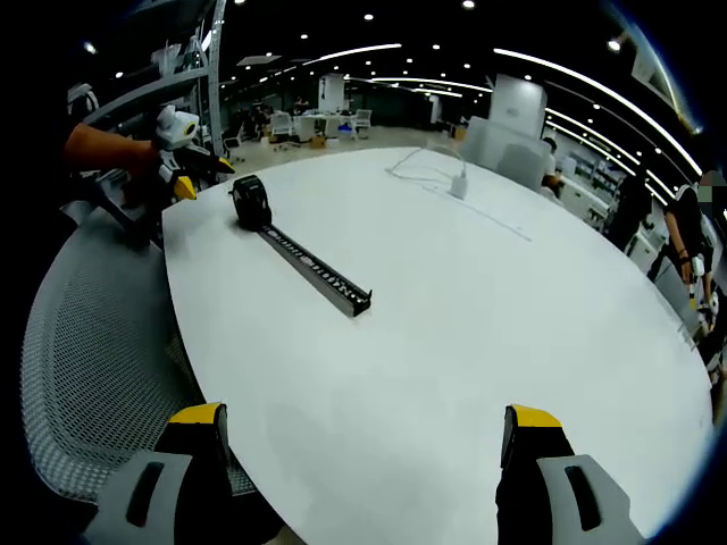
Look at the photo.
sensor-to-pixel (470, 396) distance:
18 cm.
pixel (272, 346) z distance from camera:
21 cm.
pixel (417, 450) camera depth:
15 cm.
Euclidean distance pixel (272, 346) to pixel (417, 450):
15 cm.
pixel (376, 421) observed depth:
16 cm.
